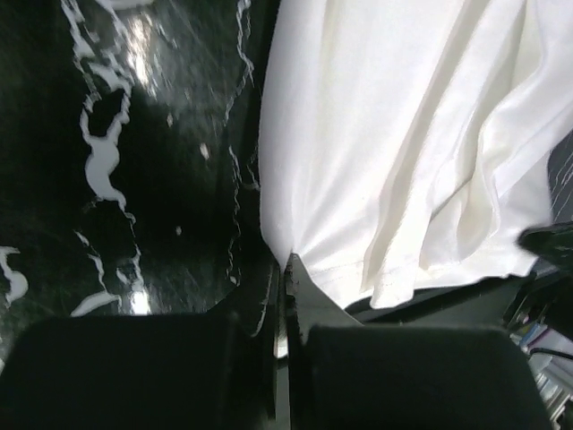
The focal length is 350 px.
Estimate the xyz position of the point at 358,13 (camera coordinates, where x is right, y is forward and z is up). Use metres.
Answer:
(0.025, 0.121, 0.071)

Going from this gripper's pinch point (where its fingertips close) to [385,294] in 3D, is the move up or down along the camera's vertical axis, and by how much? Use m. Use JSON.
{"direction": "down", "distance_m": 0.022}

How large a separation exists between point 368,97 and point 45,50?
4.23 inches

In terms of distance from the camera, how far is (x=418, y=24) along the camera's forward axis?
137 mm

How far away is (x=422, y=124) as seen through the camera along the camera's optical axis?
0.17 meters

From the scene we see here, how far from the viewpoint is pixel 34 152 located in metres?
0.09

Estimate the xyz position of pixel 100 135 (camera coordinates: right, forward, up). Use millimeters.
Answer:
(-52, 97, 23)

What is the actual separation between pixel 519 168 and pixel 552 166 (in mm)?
105

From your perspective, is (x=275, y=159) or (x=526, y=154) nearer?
(x=275, y=159)

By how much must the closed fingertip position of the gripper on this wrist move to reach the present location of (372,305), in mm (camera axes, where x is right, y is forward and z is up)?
(49, 43, -28)

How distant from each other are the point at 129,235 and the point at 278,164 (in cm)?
5.7

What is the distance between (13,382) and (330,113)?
0.407ft

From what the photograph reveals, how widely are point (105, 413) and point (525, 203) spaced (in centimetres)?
24.4

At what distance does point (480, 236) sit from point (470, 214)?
17mm

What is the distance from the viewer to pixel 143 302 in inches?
5.10

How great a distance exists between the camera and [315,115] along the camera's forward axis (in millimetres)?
129

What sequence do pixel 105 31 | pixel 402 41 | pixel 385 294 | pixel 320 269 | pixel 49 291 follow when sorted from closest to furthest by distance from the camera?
pixel 105 31
pixel 49 291
pixel 402 41
pixel 320 269
pixel 385 294

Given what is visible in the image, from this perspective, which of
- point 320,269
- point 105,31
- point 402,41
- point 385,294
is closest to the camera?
point 105,31

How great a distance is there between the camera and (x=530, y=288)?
1.211ft

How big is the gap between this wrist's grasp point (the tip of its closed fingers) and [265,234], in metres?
0.02

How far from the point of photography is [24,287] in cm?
10.5

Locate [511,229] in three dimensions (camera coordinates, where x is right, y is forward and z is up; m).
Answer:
(0.141, 0.218, -0.007)

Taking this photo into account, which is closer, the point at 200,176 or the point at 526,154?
the point at 200,176

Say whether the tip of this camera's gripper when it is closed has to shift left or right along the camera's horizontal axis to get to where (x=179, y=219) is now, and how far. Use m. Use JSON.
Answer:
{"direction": "left", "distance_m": 0.036}

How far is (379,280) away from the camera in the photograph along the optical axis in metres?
0.19

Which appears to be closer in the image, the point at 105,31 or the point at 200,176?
the point at 105,31

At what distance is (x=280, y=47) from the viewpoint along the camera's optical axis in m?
0.11
